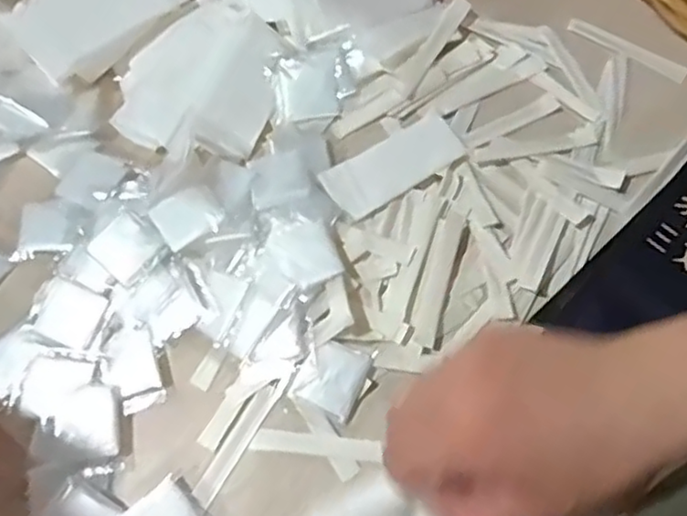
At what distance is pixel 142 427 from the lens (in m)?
0.404

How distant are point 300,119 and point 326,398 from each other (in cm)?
19.9

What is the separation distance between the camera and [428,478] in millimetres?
292

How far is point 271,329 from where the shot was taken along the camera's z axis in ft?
1.356

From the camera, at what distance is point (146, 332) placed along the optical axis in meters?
0.421

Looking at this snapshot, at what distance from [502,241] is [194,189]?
0.683 feet

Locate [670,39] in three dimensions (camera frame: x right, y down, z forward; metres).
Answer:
(0.242, -0.161, 0.490)

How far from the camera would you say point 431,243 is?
42.8cm

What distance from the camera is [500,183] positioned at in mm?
451

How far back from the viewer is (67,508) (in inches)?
15.20

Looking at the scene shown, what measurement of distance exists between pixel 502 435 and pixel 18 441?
0.293 meters

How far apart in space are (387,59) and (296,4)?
76 millimetres

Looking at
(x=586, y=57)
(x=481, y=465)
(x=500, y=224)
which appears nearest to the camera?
(x=481, y=465)

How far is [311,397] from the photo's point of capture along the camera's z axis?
1.326 ft

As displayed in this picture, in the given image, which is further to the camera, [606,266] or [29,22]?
[29,22]

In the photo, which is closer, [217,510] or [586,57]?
[217,510]

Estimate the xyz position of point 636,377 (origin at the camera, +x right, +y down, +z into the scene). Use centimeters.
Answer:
(12.7, 5.2, 28.6)

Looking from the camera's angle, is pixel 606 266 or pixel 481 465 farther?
pixel 606 266

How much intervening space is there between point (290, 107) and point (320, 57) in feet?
0.143

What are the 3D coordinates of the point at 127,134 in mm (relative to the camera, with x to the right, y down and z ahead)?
(-156, -89, 477)

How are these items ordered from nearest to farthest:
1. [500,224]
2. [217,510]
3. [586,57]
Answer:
[217,510]
[500,224]
[586,57]

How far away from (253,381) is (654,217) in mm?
271

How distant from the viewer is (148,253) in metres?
0.429
